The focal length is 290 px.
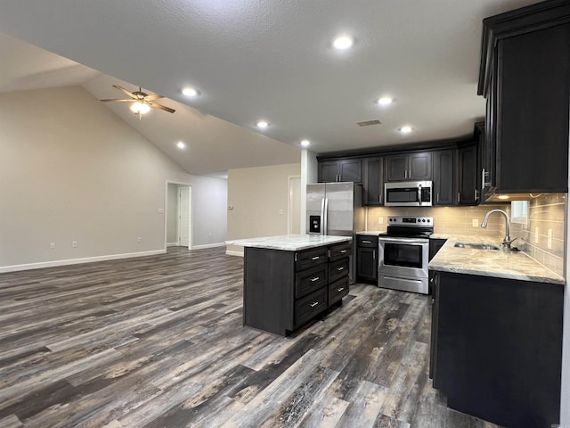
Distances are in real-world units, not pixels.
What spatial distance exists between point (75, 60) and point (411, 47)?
253cm

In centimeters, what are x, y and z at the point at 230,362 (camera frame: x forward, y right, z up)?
(232, -44, -119)

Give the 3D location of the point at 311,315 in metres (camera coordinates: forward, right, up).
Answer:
(3.05, 0.28, -1.06)

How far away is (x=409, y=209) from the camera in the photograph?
512cm

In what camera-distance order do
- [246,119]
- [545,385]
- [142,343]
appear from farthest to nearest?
[246,119], [142,343], [545,385]

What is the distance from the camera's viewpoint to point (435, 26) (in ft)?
5.80

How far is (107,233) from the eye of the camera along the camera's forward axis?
705cm

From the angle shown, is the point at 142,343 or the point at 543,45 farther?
the point at 142,343

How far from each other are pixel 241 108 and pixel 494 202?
3.47 metres

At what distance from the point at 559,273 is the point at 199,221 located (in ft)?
29.5

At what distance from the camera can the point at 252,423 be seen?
64.1 inches

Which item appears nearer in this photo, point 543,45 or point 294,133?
point 543,45

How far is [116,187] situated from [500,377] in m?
7.92

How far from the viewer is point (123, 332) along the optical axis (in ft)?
9.48

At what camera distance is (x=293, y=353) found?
2.49 metres

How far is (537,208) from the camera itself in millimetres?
2225

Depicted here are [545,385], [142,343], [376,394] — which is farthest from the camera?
[142,343]

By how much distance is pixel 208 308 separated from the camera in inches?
143

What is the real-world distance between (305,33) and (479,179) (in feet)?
11.0

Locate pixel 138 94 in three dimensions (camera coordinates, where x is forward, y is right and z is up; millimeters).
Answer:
(4883, -2471, 2005)

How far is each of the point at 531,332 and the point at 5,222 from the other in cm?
762

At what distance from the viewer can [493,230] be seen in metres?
4.44

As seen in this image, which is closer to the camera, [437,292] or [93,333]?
[437,292]
